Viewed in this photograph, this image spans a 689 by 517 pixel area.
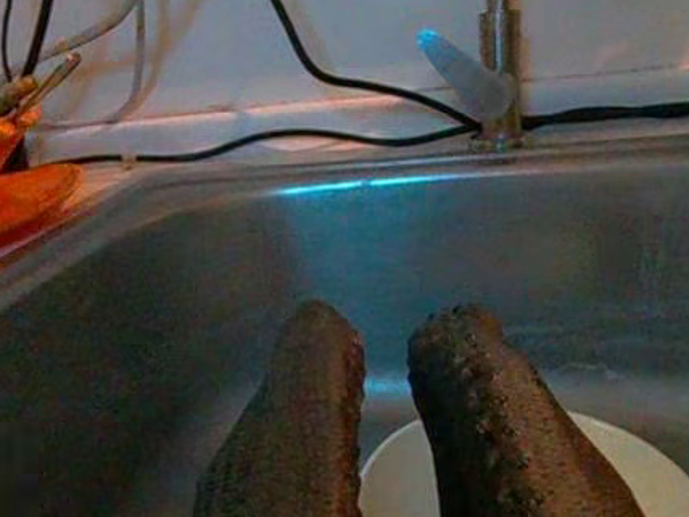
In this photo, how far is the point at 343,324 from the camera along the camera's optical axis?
9.4cm

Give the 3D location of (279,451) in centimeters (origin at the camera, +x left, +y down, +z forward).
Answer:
(0.7, 2.0, 6.6)

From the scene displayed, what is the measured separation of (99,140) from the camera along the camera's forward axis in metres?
0.554

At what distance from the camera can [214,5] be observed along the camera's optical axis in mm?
513

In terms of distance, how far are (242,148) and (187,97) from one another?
0.070 m

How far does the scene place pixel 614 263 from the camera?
0.416 meters

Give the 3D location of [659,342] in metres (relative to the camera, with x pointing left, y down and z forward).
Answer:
(-0.212, 0.056, 0.424)

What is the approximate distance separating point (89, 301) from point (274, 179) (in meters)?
0.155

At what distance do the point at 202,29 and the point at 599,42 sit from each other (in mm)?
307

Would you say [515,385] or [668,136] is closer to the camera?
[515,385]

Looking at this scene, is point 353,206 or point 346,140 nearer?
point 353,206

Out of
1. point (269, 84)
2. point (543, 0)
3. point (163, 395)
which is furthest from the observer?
point (269, 84)

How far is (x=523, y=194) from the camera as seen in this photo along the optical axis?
0.418 m

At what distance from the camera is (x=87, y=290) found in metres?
0.356

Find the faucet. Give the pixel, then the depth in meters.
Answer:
[493, 42], 0.430 meters

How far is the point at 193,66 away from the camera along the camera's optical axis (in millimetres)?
534

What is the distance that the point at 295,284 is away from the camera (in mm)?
453
